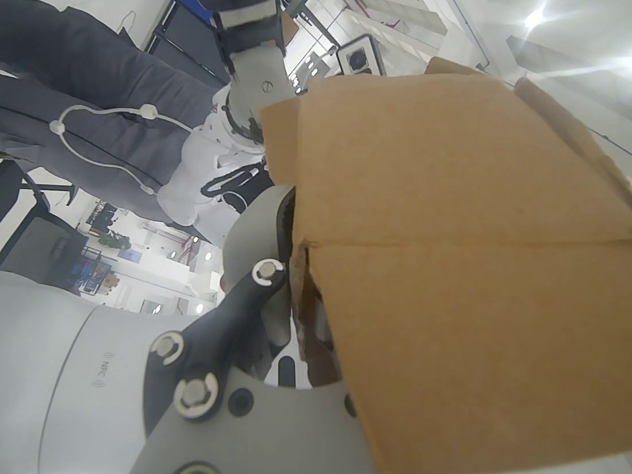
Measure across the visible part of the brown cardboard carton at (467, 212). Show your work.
Real span ≈ 12.5 cm
Edge pixels: (420, 76), (555, 464)
Span in pixels = √((555 − 420)² + (464 − 76)²) = 411 px
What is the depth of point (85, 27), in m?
0.653
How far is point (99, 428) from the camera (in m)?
0.280
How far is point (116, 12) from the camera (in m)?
2.305
